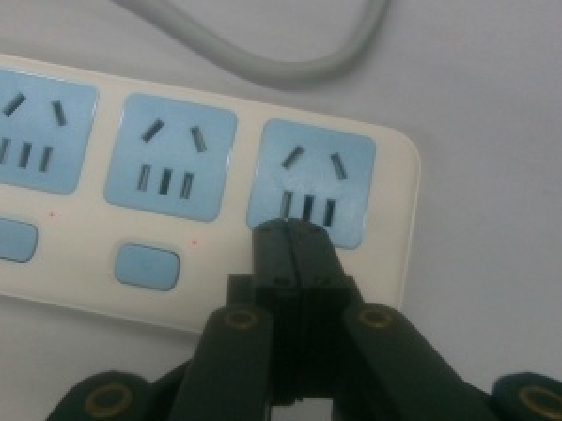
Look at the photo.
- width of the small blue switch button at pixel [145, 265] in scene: 0.012 meters
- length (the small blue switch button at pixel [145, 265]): 0.017 meters
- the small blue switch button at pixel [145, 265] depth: 0.115 meters
